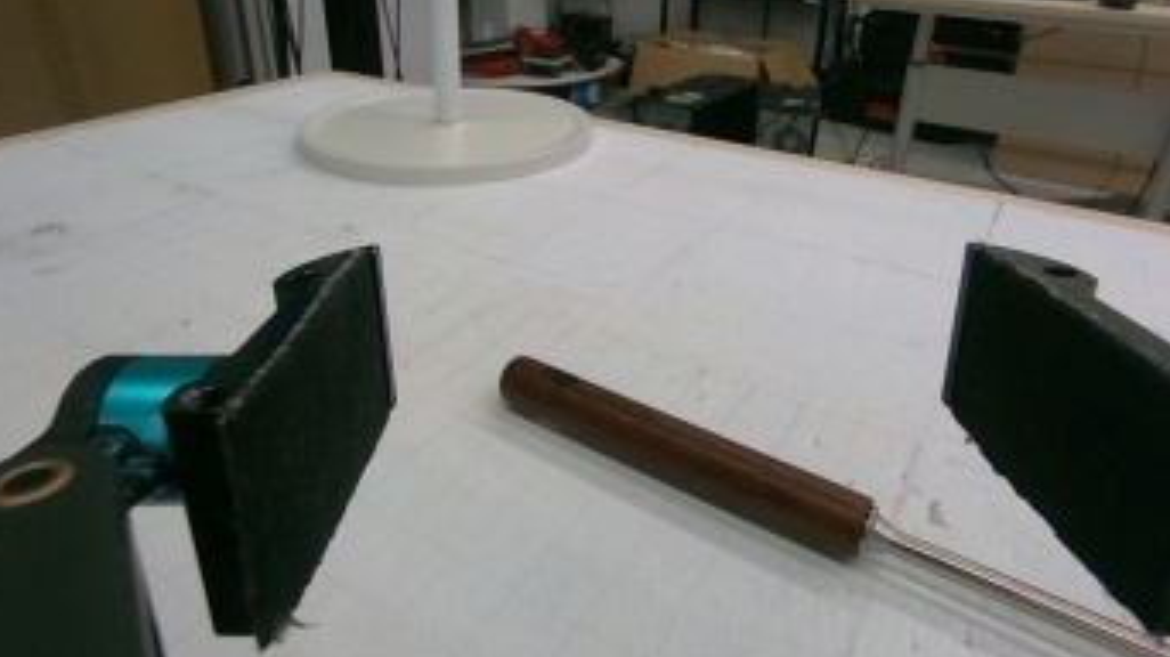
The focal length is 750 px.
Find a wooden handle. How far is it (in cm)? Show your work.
Location: (733, 477)
Edges: (499, 383), (863, 532)
Span in pixels = √((863 − 499)² + (532 − 383)²) = 393 px
True span ≈ 12.1 cm
Distance = focal length × true span / span in pixels = 750 × 12.1 / 393 = 23.1 cm
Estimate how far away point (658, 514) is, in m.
0.217
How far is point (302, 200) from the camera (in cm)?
43.3
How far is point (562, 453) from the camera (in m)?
0.240
